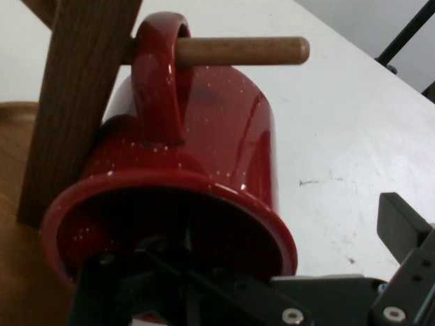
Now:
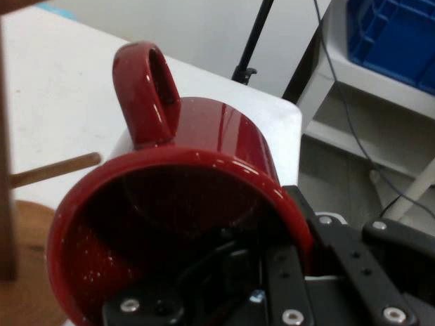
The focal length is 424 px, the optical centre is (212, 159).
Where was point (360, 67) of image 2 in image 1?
out of view
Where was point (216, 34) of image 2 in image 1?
[344, 23]
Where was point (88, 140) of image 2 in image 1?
hidden
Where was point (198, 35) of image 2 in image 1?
[323, 20]
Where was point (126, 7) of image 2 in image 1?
out of view
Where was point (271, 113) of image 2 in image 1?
[427, 122]
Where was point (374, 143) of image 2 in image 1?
out of view
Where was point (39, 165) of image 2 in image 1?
hidden
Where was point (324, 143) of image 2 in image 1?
hidden
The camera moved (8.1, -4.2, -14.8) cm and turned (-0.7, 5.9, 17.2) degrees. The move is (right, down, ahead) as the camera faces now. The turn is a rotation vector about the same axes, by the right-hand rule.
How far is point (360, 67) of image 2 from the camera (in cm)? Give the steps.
Match in image 1: out of view, so can't triangulate
Estimated depth ≈ 106.8 cm
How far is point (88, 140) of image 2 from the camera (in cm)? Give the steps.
Match in image 1: hidden, so can't triangulate
Estimated depth ≈ 52.6 cm
